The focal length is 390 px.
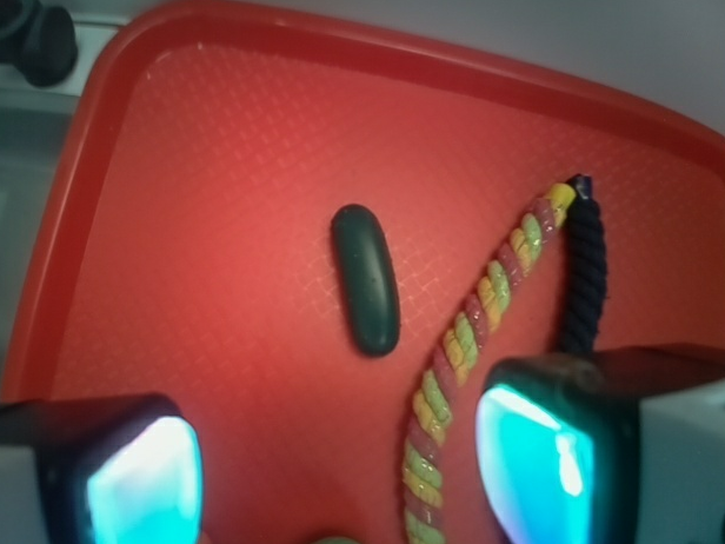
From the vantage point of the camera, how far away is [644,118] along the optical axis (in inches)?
8.40

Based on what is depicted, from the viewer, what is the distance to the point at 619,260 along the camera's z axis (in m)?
0.21

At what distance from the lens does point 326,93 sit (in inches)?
8.18

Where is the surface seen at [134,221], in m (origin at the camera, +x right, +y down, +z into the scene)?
(-0.114, -0.025, 0.187)

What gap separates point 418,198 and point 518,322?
0.08 metres

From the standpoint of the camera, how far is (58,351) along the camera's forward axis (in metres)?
0.17

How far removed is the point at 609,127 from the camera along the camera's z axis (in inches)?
8.70

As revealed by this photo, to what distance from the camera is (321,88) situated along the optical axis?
0.682 ft

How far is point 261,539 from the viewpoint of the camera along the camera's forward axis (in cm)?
17.1

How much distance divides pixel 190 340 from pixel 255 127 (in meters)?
0.11

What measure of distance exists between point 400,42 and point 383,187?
0.08 meters

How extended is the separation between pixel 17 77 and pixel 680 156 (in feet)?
1.30

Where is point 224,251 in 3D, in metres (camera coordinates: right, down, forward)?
(-0.068, -0.010, 0.190)

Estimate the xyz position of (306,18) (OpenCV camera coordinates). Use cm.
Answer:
(-2.9, -13.4, 20.0)

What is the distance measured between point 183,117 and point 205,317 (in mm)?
106

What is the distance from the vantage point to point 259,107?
0.20 metres

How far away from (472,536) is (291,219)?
0.18 metres

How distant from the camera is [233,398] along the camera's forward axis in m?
0.18
